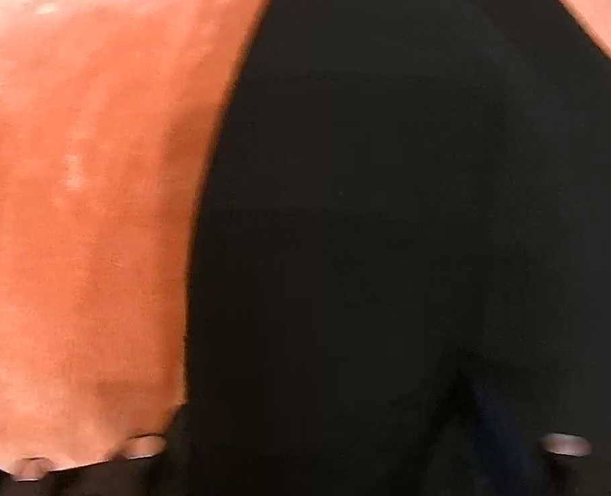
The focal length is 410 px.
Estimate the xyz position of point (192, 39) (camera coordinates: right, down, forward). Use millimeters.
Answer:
(-42, -74, 131)

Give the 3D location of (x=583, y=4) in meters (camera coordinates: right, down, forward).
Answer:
(0.180, -0.169, 0.197)

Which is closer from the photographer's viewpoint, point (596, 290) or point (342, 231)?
point (342, 231)

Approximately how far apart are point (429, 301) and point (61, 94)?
141mm

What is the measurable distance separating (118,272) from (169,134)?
0.047m

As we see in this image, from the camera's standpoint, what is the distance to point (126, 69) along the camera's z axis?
4.88 inches

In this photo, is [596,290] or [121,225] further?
[596,290]

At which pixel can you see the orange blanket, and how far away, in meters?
[7,186], 0.111 meters

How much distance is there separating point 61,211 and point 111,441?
2.98 inches

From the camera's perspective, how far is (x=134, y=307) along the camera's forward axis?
0.394 feet

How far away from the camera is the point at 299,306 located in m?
0.116

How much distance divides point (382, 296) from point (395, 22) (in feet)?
0.324

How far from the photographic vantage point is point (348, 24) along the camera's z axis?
13.0 centimetres

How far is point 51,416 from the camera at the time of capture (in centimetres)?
11.2

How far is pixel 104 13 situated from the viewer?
0.123 m

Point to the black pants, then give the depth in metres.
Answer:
(455, 213), 0.129 metres

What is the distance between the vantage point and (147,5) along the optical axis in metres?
0.127

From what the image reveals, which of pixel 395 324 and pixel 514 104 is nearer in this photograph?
pixel 395 324

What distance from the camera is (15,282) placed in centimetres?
11.0
